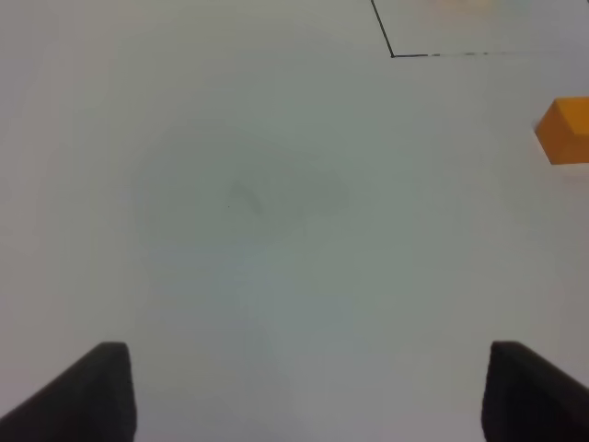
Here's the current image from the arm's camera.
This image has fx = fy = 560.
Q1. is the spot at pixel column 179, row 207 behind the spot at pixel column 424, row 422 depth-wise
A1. yes

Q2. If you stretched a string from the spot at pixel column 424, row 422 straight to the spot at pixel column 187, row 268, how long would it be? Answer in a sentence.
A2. I'd say 0.171m.

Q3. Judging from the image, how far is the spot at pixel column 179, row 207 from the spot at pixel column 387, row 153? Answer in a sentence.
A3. My estimate is 0.167m.

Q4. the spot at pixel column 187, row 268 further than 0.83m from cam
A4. no

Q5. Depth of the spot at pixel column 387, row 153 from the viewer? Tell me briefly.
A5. 0.441m or so.

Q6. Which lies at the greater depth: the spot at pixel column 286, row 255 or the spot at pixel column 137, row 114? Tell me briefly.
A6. The spot at pixel column 137, row 114, I'd say.

